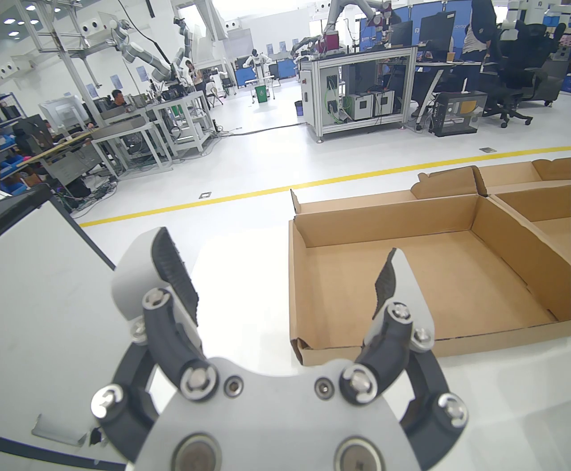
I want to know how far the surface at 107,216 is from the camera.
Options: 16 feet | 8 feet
8 feet
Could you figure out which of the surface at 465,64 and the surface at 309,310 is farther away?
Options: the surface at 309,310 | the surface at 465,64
the surface at 465,64
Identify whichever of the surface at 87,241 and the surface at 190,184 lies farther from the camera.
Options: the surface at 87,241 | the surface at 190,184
the surface at 190,184
